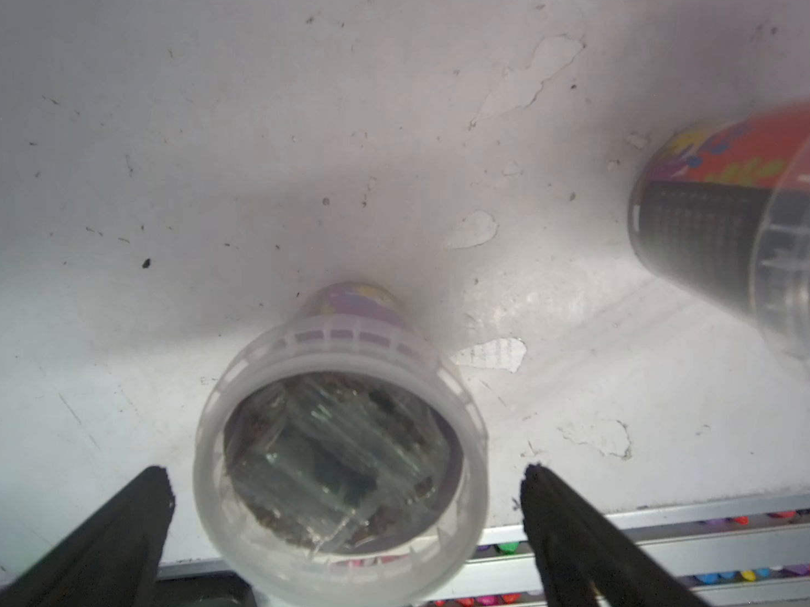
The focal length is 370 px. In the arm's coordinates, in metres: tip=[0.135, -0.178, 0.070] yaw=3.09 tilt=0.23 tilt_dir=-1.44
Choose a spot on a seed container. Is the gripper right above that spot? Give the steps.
Seed container: pixel (340, 455)
Spot straight below the gripper: (351, 487)
Error right in the picture ≈ -0.003 m
Error up in the picture ≈ 0.013 m
Picture right, in the arm's axes = (cos(yaw), sin(yaw)) = (cos(3.09), sin(3.09)) = (-0.999, 0.052)
Picture up, in the arm's axes = (-sin(yaw), cos(yaw)) = (-0.052, -0.999)
Move = error right × picture right + error up × picture up = -0.003 × (-0.999, 0.052) + 0.013 × (-0.052, -0.999) = (0.002, -0.013) m
New position = tip + move = (0.135, -0.178) + (0.002, -0.013) = (0.137, -0.191) m
Length of the move = √(0.002² + (-0.013)²) = 0.013 m
Lined up (within 0.02 m)? 0.013 < 0.02, so yes
